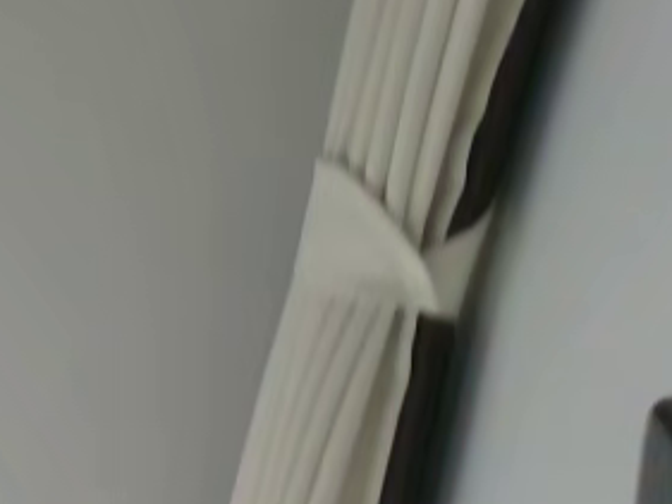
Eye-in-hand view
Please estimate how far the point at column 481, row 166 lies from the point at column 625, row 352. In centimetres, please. 27
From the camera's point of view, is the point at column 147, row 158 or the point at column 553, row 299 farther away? point at column 147, row 158
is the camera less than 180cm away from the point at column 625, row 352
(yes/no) Yes.
